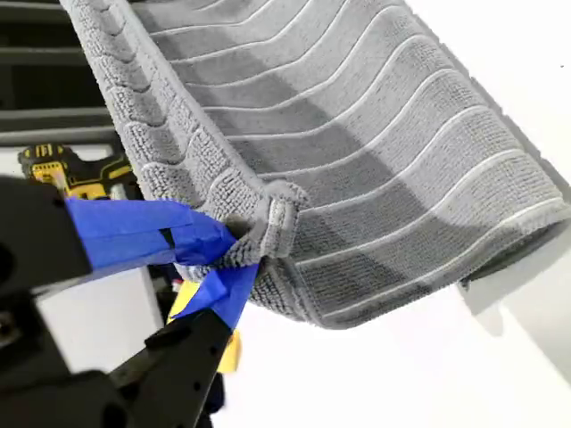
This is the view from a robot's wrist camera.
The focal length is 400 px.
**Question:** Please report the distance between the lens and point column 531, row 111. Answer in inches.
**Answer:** 6.3 inches.

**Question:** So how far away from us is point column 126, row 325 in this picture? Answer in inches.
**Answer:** 31.1 inches.

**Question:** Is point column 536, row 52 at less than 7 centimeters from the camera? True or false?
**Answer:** False.

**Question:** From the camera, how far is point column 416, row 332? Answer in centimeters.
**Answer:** 22.8 centimeters.

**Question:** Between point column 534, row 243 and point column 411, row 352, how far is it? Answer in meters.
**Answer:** 0.104 meters.

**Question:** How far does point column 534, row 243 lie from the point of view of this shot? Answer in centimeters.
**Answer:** 16.1 centimeters.

